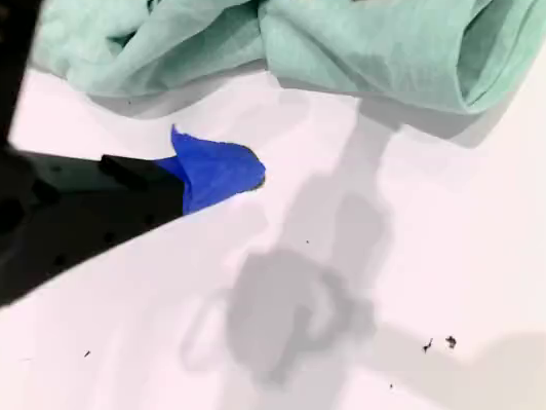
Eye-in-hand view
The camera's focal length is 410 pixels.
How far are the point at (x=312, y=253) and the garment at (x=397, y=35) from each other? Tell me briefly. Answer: Best guess: 2.8 in.
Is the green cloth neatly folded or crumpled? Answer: The green cloth is crumpled.
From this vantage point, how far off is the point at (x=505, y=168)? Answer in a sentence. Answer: Its depth is about 4.1 in.
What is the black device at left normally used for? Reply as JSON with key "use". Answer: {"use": "gripping and picking up objects"}
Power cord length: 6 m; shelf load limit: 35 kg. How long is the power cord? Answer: 6 m
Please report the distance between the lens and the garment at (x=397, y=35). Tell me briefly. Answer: Somewhere near 3.9 in.
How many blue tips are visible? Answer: There is one blue tip visible.
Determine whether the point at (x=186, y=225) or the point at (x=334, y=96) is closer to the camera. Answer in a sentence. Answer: The point at (x=334, y=96) sits closer.
